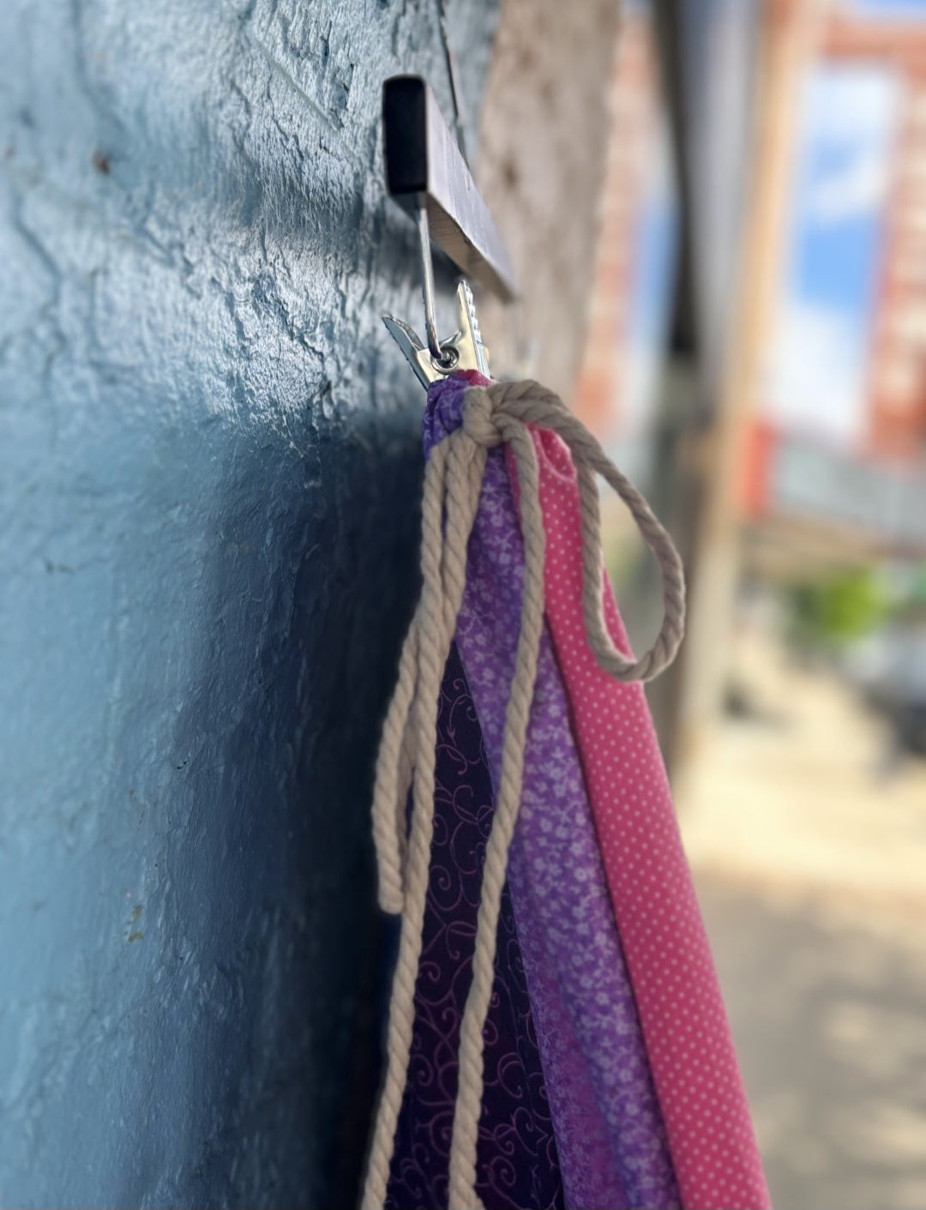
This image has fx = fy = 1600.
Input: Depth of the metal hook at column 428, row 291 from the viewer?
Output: Around 44.3 centimeters.
